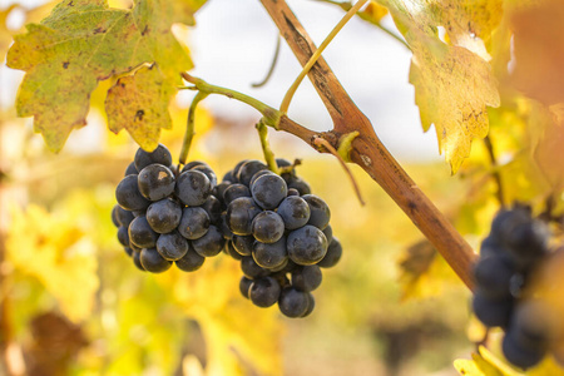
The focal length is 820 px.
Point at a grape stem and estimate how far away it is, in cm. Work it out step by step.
Pixel: (191, 127)
Edges: (181, 163), (199, 92)
Size in the image = √((199 − 181)² + (163 − 92)²) = 73 px
Physical size ≈ 3.5 cm
Distance = focal length × physical size / size in the image = 820 × 3.5 / 73 = 39.3 cm
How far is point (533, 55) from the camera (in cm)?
31.0
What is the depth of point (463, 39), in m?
0.38
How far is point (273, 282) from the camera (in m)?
0.38
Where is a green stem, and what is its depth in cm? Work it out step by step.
Pixel: (236, 95)
Edges: (182, 75), (280, 117)
Size in the image = √((280 − 182)² + (117 − 75)²) = 107 px
Physical size ≈ 4.5 cm
Distance = focal length × physical size / size in the image = 820 × 4.5 / 107 = 34.5 cm
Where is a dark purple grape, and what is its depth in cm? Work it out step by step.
Pixel: (491, 310)
Edges: (473, 301), (509, 317)
Size in the image = √((509 − 473)² + (317 − 301)²) = 39 px
Physical size ≈ 1.3 cm
Distance = focal length × physical size / size in the image = 820 × 1.3 / 39 = 27.3 cm
